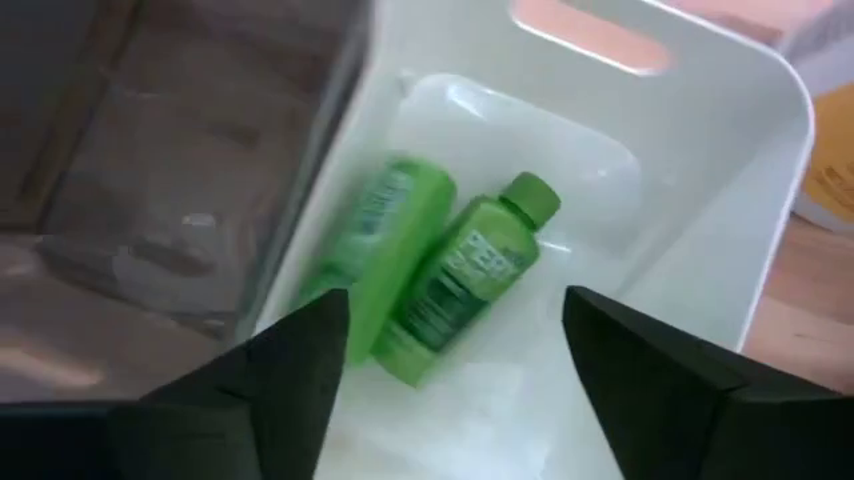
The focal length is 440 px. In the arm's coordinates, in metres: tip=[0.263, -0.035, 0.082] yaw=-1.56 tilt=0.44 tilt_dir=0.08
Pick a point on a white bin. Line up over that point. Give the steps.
White bin: at (721, 175)
Going straight down, the gripper lands at: (458, 298)
Error right in the image ≈ 0.098 m
Error up in the image ≈ 0.046 m
Image right, in the arm's axes = (cos(yaw), sin(yaw)) = (cos(-1.56), sin(-1.56)) = (0.011, -1.000)
Image up, in the arm's axes = (-sin(yaw), cos(yaw)) = (1.000, 0.011)
Move = error right · image right + error up · image up = 0.098 · (0.011, -1.000) + 0.046 · (1.000, 0.011) = (0.047, -0.097) m
Target = tip + move = (0.263, -0.035) + (0.047, -0.097) = (0.310, -0.132) m
Distance to move = √(0.047² + (-0.097)²) = 0.108 m
Lined up to begin with (within 0.02 m)? 0.108 ≥ 0.02, so no
